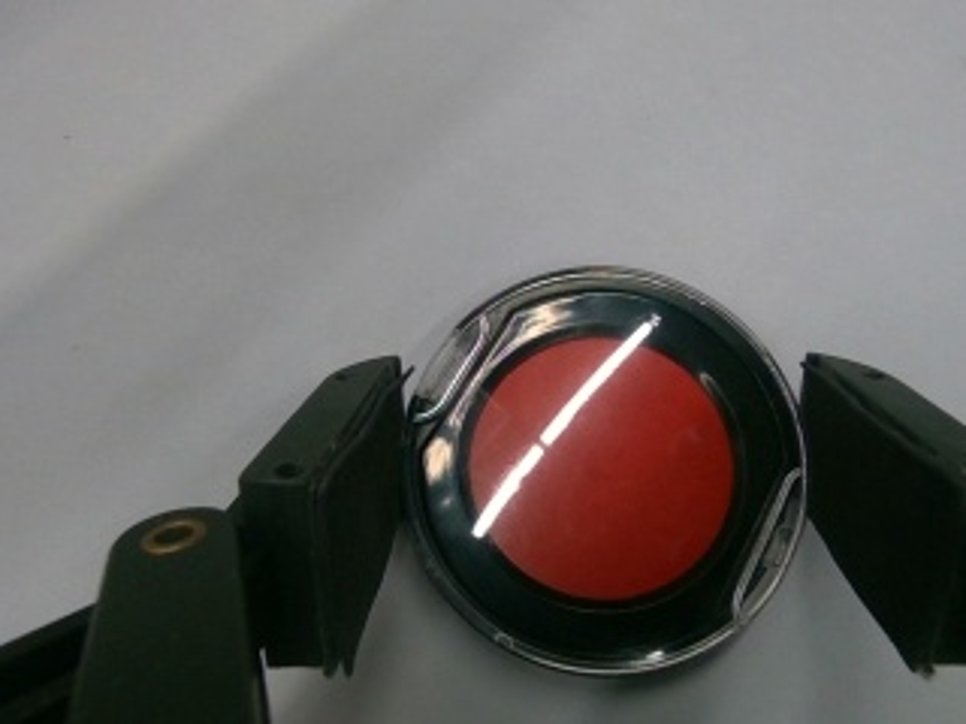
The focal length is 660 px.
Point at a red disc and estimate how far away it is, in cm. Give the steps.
Location: (605, 466)
Opposite edges: (543, 352), (661, 587)
Apparent size = √((661 - 543)² + (587 - 352)²) = 263 px
True size ≈ 3.4 cm
Depth = focal length × true size / apparent size = 660 × 3.4 / 263 = 8.5 cm
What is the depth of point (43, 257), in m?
0.12
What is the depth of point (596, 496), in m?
0.09
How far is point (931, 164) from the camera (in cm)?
12.9
